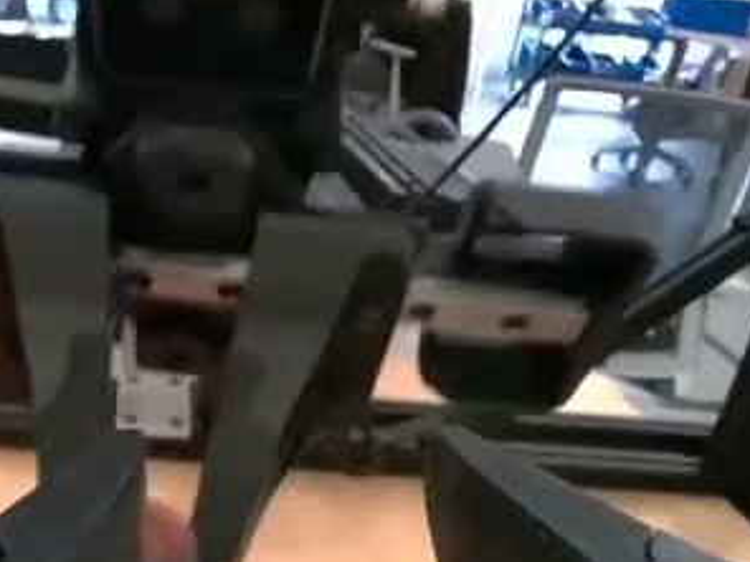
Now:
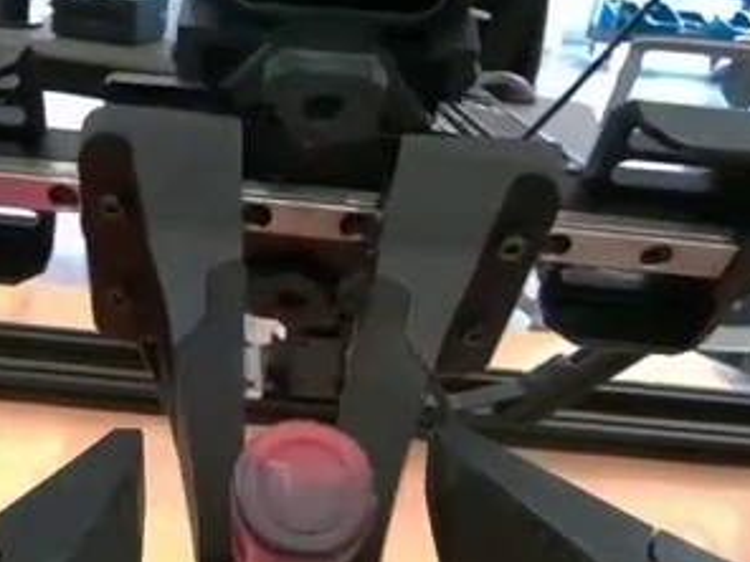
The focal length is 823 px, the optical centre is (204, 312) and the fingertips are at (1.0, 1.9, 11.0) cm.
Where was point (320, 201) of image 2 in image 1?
[198, 267]
